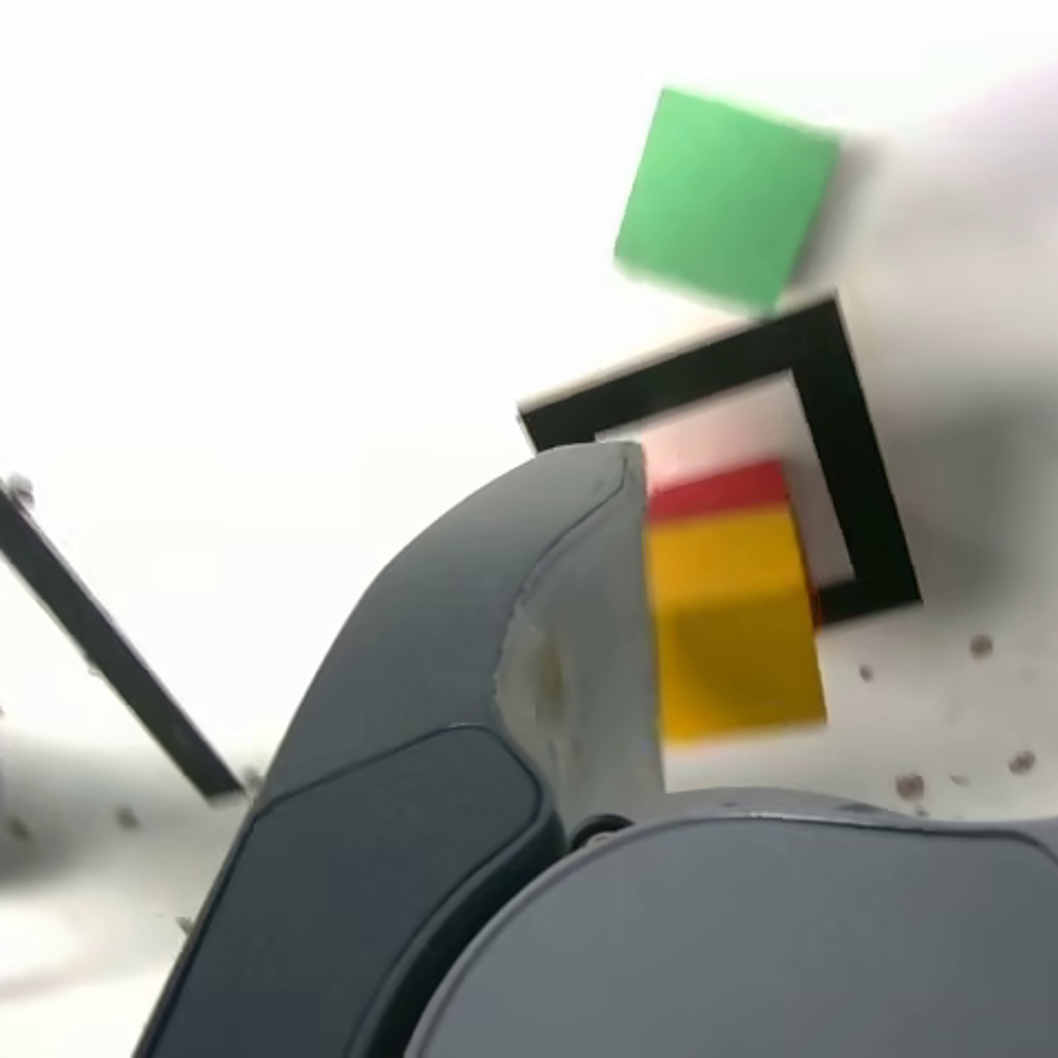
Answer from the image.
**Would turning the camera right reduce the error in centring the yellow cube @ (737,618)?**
Yes

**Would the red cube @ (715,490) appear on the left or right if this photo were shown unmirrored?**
Right

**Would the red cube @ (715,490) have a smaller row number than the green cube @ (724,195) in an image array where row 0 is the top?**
No

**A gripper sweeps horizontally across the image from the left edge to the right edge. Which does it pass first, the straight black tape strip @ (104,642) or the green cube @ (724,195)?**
The straight black tape strip

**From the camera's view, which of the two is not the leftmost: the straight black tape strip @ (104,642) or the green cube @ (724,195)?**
The green cube

